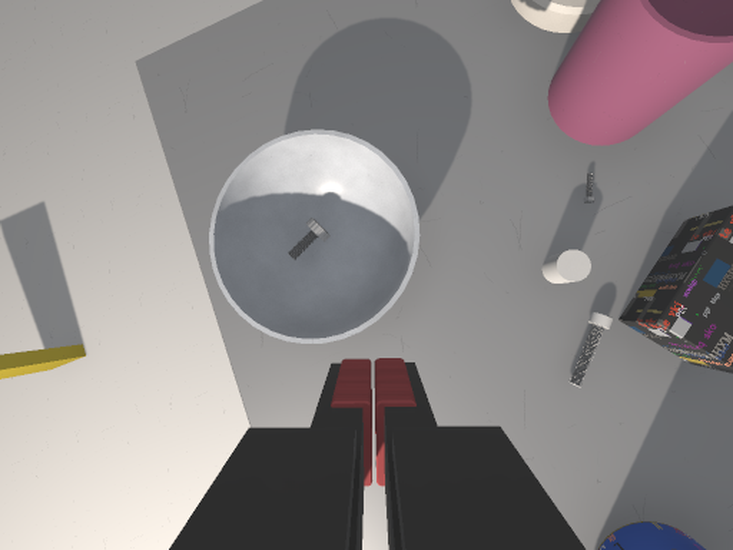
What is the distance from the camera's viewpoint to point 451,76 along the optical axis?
0.273 m

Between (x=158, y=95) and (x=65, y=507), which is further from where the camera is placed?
(x=65, y=507)

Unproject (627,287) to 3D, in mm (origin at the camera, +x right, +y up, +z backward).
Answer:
(178, -8, -246)

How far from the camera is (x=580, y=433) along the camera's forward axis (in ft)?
0.798

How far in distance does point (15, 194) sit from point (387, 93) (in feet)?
5.893

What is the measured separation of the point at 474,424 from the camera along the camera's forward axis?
25.2cm

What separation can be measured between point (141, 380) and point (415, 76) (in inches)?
55.53

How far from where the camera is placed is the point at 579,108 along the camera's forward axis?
0.757 ft

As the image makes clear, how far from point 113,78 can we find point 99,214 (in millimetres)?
530

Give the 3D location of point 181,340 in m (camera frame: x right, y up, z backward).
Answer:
(-0.653, -0.230, -1.274)

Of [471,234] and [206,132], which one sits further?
[206,132]

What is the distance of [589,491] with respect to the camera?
24.0 centimetres

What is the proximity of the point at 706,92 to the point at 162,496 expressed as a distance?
162.5 centimetres

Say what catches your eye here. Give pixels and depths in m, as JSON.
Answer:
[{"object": "cap", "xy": [567, 267], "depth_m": 0.227}, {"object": "mug", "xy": [637, 65], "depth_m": 0.180}, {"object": "bowl", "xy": [327, 268], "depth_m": 0.270}, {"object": "box", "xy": [690, 294], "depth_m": 0.204}, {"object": "bolt", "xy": [308, 238], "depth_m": 0.260}]

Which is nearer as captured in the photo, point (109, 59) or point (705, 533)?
point (705, 533)

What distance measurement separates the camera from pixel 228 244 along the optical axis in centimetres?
24.1

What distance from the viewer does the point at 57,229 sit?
4.499 feet

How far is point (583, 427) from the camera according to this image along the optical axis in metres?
0.243
